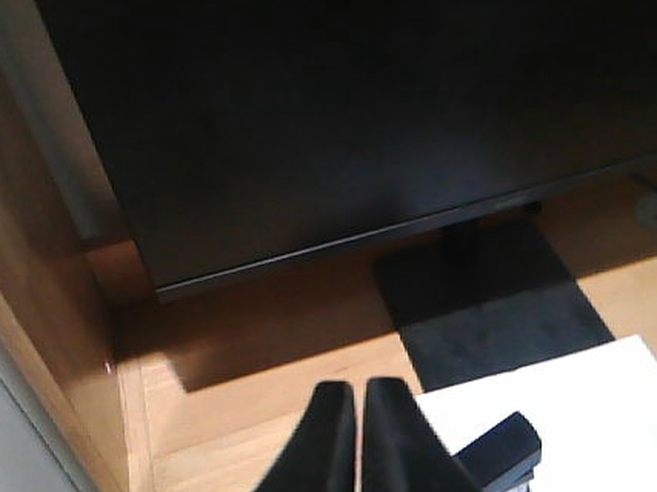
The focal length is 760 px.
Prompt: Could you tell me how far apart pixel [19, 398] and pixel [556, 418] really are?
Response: 40.2 centimeters.

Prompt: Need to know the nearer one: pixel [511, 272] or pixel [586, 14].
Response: Pixel [586, 14].

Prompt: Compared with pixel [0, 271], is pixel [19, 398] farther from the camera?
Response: Yes.

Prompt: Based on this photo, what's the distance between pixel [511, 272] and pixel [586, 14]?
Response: 28.0 centimeters.

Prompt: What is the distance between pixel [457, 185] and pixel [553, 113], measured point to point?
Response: 8.3 centimeters.

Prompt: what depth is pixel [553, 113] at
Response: 52.8 centimeters.

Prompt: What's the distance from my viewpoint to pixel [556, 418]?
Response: 58.9 centimeters.

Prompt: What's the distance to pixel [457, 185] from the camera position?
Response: 54.9 centimeters.

